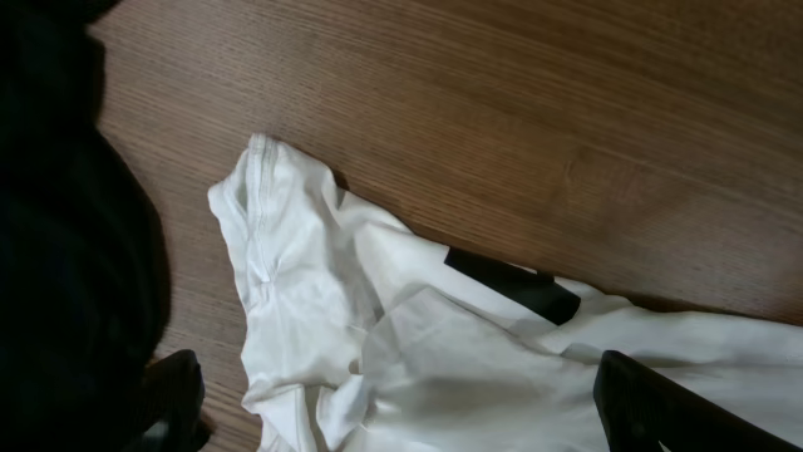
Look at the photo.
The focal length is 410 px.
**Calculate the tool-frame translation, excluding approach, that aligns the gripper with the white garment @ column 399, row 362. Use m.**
0.001 to the left and 0.112 down

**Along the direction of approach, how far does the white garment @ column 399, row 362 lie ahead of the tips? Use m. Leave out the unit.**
0.117

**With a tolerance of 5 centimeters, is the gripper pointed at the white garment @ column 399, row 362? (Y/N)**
N

